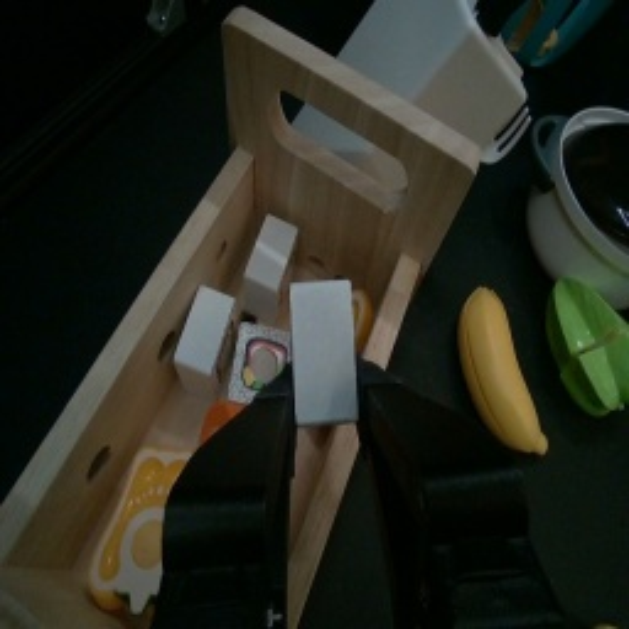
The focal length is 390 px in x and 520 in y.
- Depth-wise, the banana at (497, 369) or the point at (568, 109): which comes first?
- the banana at (497, 369)
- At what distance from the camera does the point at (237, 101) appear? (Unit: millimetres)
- 192 millimetres
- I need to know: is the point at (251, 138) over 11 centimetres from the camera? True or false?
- true
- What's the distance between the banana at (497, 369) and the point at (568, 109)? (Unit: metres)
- 0.264 metres
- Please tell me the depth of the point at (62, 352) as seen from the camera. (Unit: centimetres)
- 24.1 centimetres
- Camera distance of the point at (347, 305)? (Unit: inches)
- 4.6 inches
